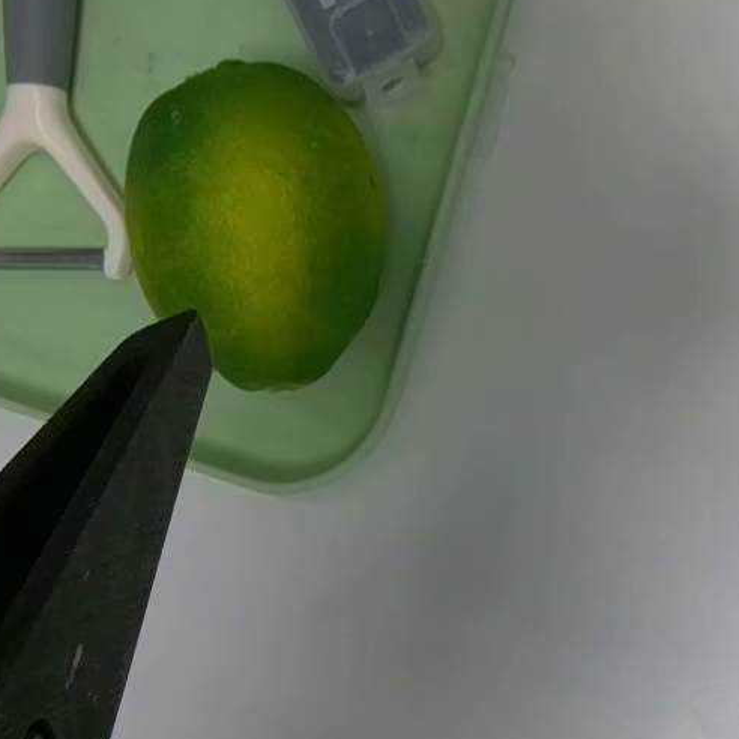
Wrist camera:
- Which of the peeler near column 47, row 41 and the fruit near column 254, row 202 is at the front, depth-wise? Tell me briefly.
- Looks like the fruit.
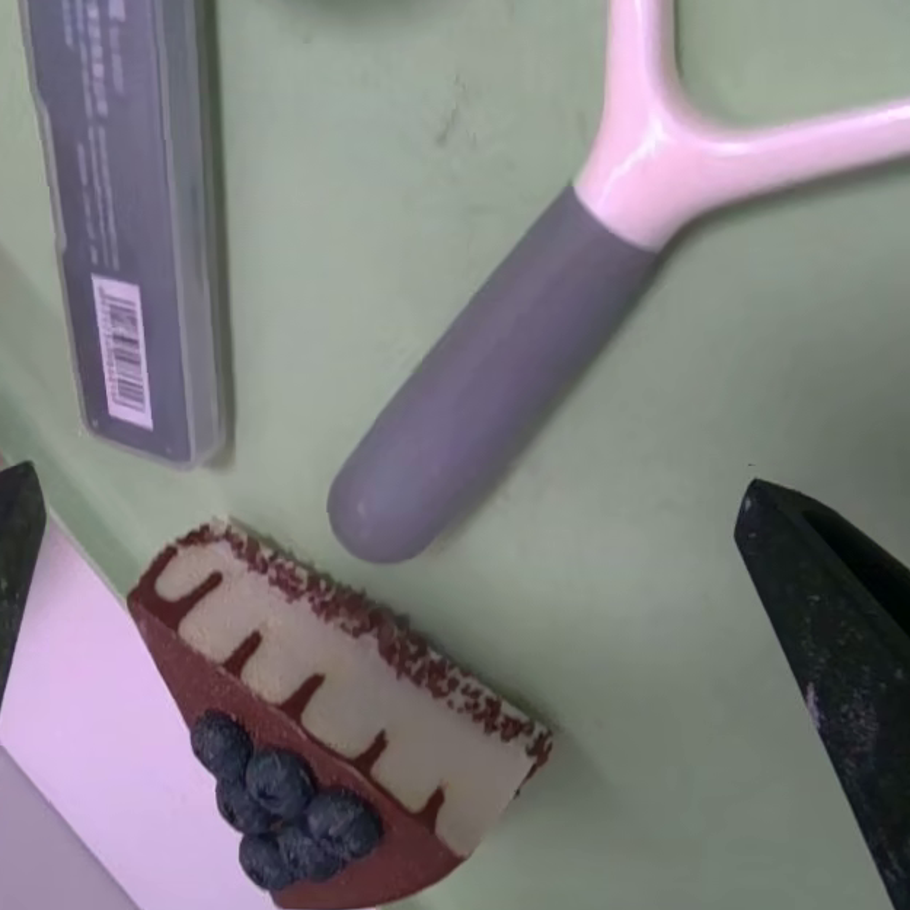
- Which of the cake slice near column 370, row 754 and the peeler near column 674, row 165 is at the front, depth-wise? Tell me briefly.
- Looks like the peeler.
